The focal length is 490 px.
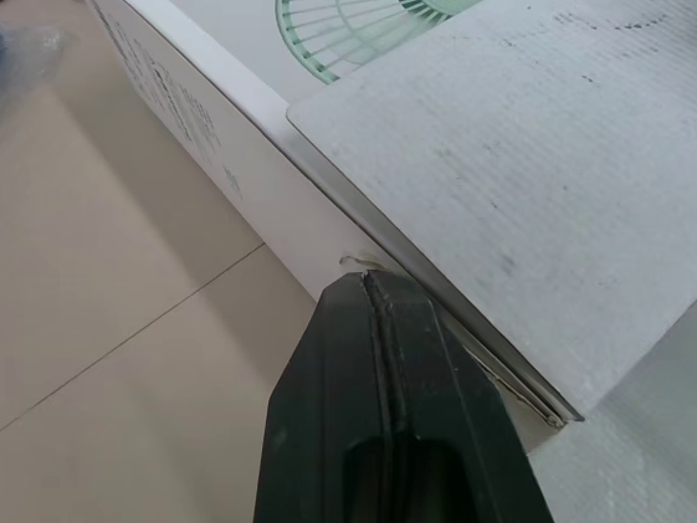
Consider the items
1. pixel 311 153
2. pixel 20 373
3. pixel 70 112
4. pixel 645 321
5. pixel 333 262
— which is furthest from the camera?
pixel 70 112

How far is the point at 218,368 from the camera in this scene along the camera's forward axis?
7.37 inches

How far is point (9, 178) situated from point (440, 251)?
26.6 cm

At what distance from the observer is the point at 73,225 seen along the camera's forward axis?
0.23 meters

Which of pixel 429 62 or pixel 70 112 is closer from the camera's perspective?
pixel 429 62

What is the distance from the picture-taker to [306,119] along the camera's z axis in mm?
102

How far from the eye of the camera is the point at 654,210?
93 millimetres

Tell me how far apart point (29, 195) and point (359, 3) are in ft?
0.67

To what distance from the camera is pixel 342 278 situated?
0.310ft

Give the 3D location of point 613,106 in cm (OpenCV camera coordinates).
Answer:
(5.9, -3.5, 10.8)

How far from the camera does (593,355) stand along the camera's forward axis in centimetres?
7.7

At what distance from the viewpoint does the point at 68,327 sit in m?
0.20

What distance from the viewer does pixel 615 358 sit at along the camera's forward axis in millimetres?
77

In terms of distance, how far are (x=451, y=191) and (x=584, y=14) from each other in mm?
74

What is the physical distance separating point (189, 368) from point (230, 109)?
4.38 inches

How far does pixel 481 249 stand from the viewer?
86 millimetres

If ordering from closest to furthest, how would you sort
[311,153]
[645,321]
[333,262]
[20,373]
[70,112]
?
[645,321] → [311,153] → [333,262] → [20,373] → [70,112]

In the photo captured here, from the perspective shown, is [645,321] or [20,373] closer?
[645,321]

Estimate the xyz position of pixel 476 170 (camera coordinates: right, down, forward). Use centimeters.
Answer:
(2.5, -1.8, 9.6)

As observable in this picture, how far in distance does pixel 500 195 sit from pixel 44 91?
30.5cm

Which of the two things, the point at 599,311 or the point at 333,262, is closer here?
the point at 599,311

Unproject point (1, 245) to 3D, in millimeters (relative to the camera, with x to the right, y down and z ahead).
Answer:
(-169, -8, 234)
